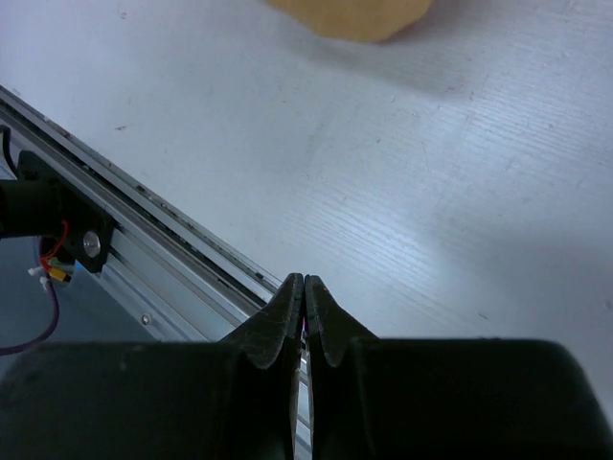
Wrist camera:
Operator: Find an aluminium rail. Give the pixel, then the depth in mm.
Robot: <144, 278>, 367 mm
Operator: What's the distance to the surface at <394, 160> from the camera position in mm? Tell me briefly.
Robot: Close to 228 mm.
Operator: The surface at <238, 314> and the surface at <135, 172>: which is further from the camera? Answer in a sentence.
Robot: The farther one is the surface at <135, 172>.
